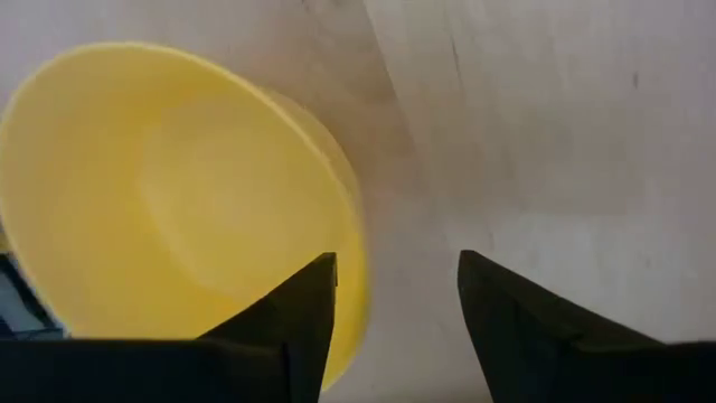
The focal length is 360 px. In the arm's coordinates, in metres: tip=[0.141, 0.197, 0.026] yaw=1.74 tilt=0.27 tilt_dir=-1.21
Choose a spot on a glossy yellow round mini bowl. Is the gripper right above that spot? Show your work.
Glossy yellow round mini bowl: at (180, 189)
Spot straight below the gripper: (411, 218)
Error right in the image ≈ -0.093 m
Error up in the image ≈ 0.008 m
Image right, in the arm's axes = (cos(yaw), sin(yaw)) = (cos(1.74), sin(1.74)) = (-0.168, 0.986)
Image up, in the arm's axes = (-sin(yaw), cos(yaw)) = (-0.986, -0.168)
Move = error right * image right + error up * image up = -0.093 * (-0.168, 0.986) + 0.008 * (-0.986, -0.168) = (0.008, -0.093) m
Goal = tip + move = (0.141, 0.197) + (0.008, -0.093) = (0.149, 0.104) m
Length of the move = sqrt(0.008^2 + (-0.093)^2) = 0.093 m
Lined up (within 0.02 m)? 0.093 >= 0.02, so no
